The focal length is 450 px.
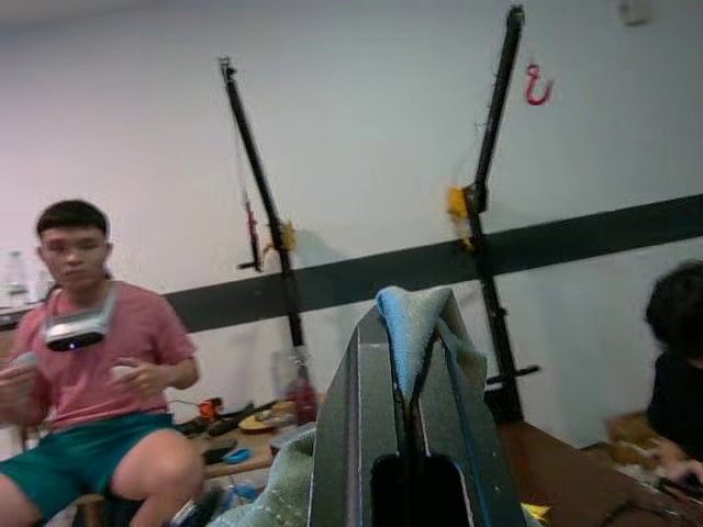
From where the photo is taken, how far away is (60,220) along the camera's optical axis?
115.2 cm

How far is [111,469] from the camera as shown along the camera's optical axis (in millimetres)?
1190

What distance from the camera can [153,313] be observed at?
130.8 cm

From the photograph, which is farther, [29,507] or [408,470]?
[29,507]

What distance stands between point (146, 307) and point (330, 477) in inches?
53.86

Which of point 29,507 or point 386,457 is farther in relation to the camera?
point 29,507

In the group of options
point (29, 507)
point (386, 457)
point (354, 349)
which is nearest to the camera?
point (386, 457)

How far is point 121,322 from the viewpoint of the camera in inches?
48.97

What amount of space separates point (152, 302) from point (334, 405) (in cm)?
138.0

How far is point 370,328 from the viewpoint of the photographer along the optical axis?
9.4 centimetres

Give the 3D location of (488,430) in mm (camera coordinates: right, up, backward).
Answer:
(24, -29, -74)

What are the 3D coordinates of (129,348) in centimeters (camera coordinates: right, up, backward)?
(-60.8, -25.8, -124.2)

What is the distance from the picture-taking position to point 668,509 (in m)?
0.697

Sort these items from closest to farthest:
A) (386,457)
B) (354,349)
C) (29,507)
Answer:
(386,457)
(354,349)
(29,507)

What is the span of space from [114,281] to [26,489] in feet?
1.788

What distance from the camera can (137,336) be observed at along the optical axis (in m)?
1.256

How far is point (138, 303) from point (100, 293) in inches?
4.07

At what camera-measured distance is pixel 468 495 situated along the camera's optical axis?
0.064 meters

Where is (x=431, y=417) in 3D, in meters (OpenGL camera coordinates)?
(0.014, -0.027, -0.073)

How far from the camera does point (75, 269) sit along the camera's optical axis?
1.159 metres

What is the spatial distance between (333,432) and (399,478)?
13 millimetres

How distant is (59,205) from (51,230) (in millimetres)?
76
